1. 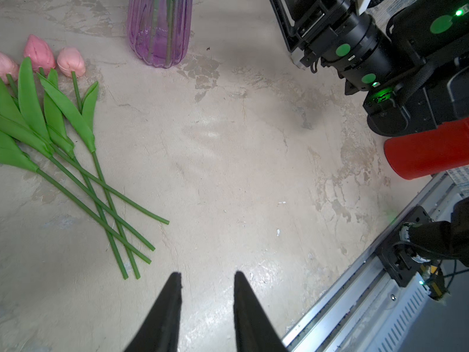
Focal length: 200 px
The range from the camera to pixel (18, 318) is 17.4 cm.
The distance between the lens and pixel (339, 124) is 50.4 cm.
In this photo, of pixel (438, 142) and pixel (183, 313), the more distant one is pixel (438, 142).
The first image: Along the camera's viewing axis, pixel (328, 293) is 34.1 cm out.
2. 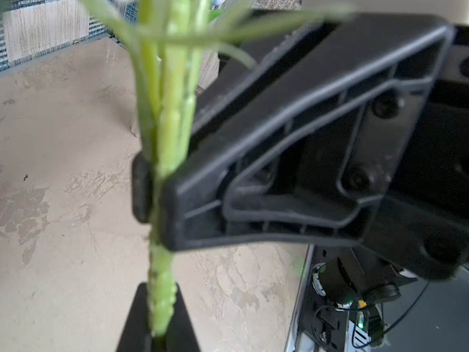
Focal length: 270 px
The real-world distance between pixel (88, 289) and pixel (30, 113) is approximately 34.5 cm.
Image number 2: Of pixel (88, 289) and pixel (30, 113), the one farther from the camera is pixel (30, 113).
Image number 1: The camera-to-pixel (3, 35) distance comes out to 24.4 cm.
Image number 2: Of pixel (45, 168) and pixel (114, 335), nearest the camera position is pixel (114, 335).
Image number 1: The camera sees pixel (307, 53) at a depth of 26.2 cm.
